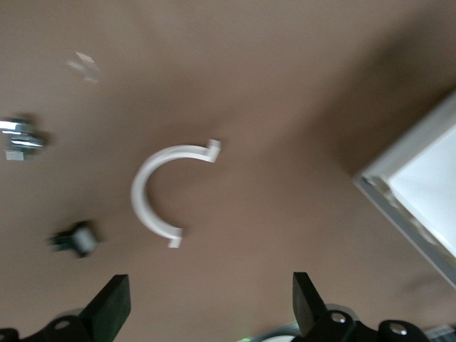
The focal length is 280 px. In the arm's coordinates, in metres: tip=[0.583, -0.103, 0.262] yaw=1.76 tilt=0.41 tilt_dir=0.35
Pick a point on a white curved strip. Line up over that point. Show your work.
White curved strip: pixel (208, 153)
Going straight down, the gripper lands at: (208, 130)
Gap right in the picture ≈ -0.003 m
Gap up in the picture ≈ -0.029 m
Picture right, in the arm's axes = (cos(yaw), sin(yaw)) = (cos(1.76), sin(1.76)) = (-0.188, 0.982)
Picture up, in the arm's axes = (-sin(yaw), cos(yaw)) = (-0.982, -0.188)
Move = gap right · picture right + gap up · picture up = -0.003 · (-0.188, 0.982) + (-0.029) · (-0.982, -0.188) = (0.029, 0.003) m
New position = tip + move = (0.583, -0.103) + (0.029, 0.003) = (0.612, -0.100) m
Distance to move = √(0.029² + 0.003²) = 0.029 m
Lined up before the move (within 0.02 m)? 0.029 ≥ 0.02, so no
